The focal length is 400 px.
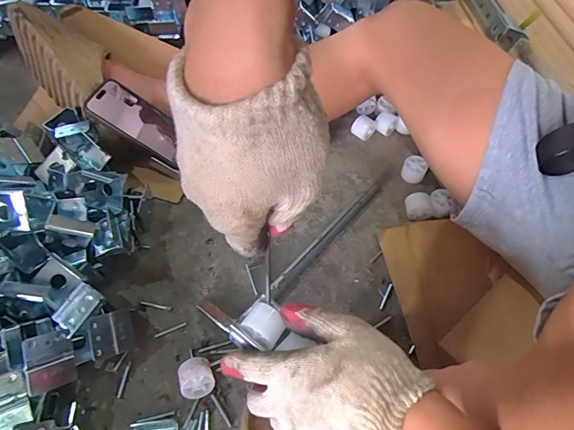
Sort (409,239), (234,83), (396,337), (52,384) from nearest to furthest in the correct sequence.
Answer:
1. (234,83)
2. (52,384)
3. (396,337)
4. (409,239)

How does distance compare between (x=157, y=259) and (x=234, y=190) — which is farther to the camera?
(x=157, y=259)

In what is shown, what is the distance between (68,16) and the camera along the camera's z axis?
624 mm

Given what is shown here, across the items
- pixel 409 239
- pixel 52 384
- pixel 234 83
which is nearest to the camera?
pixel 234 83

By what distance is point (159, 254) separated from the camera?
0.53 m

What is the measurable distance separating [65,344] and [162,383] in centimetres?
10.9

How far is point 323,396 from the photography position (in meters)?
0.28

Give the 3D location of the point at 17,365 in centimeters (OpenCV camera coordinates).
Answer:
(-25.5, 14.3, 38.1)

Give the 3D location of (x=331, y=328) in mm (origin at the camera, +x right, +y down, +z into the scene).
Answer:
(34, 87, 311)

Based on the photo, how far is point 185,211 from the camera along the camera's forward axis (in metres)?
0.56

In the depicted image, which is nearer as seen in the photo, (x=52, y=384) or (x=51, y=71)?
(x=52, y=384)

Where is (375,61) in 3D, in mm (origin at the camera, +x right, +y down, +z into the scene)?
(117, -204, 535)

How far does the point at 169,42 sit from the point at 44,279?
1.404 ft

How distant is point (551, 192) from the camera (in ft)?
1.29

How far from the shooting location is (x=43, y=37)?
550 mm

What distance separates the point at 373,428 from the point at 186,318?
280 millimetres

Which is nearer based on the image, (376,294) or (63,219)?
(63,219)

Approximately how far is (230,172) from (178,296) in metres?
0.34

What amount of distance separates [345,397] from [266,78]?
0.21 metres

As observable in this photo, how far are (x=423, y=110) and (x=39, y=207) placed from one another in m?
0.48

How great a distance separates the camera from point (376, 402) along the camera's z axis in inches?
10.45

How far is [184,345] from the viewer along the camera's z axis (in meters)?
0.46

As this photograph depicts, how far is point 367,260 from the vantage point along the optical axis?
533 millimetres
